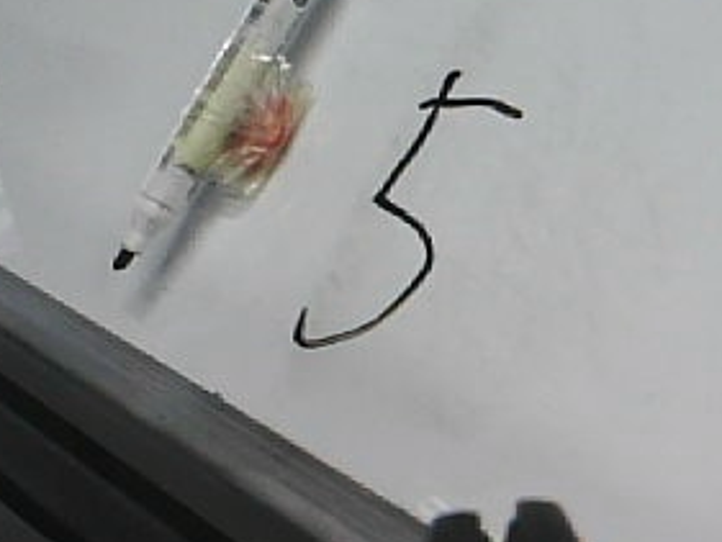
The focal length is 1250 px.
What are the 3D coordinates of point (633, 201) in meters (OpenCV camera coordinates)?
(0.073, -0.019, 0.332)

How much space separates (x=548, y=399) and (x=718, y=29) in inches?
4.38

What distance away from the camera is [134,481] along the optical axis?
0.46 metres

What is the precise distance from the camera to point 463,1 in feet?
1.31

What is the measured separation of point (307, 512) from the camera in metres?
0.35

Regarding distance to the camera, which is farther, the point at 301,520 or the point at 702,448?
the point at 301,520

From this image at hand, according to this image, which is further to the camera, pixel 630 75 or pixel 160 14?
pixel 160 14

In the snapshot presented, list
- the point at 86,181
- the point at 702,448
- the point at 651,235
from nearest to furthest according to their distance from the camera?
the point at 702,448 < the point at 651,235 < the point at 86,181

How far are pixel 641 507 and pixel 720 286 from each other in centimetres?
5.8

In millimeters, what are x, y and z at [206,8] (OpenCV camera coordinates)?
(-57, -98, 482)

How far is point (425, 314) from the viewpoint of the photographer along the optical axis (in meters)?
0.36

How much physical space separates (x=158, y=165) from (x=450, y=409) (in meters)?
0.15

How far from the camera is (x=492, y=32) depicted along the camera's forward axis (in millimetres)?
388

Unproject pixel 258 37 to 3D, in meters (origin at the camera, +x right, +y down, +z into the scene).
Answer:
(-0.033, -0.077, 0.422)

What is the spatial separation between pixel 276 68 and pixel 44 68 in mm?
149

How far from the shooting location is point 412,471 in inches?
13.53

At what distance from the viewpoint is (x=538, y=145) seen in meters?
0.36

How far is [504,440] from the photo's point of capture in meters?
0.33

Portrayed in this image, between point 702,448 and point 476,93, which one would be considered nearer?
point 702,448

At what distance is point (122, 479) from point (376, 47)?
7.20 inches

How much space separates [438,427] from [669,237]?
8.2 cm

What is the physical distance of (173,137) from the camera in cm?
42.9

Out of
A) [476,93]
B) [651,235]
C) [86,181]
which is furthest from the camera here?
[86,181]
